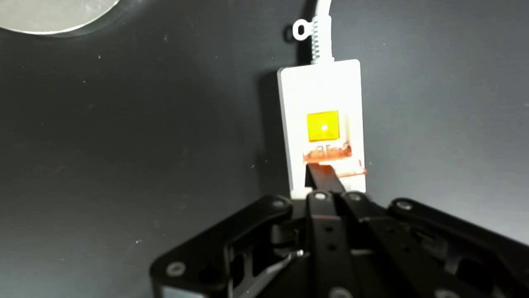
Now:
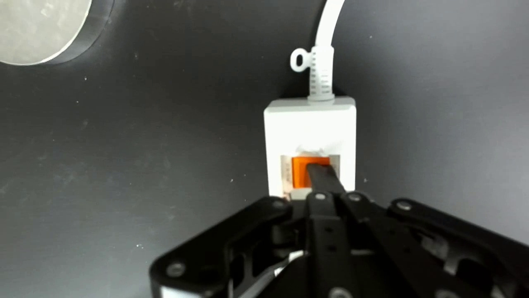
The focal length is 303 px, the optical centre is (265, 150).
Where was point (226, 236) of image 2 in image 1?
on the gripper
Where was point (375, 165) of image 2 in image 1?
[381, 152]
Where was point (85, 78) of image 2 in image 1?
[98, 56]
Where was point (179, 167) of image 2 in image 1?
[199, 155]
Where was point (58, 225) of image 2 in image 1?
[31, 225]
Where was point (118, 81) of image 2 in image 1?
[140, 63]
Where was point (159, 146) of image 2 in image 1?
[179, 132]
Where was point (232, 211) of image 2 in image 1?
[249, 198]
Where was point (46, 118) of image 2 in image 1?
[37, 98]
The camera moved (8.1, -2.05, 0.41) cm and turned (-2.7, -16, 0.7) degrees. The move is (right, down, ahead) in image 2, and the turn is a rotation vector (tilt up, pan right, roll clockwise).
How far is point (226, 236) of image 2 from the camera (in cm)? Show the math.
Same point in image 1: it moves with the camera, so can't triangulate
Depth ≈ 9.9 cm
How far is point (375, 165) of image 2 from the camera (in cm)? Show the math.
Same point in image 1: (381, 152)
Lens distortion: small
With the camera's turn undone = (381, 152) rotated by (2.7, 16, -0.7) degrees = (493, 135)
Disparity in x = 493 - 375 = 118 px
Pixels from centre = 493 - 265 = 228 px
Depth = (focal length × move right - pixels from centre × move ahead) / disparity = (303 × 8.1 - 228 × 0.41) / 118 = (2454.3 - 93.48) / 118 = 2360.82 / 118 = 20.0 cm
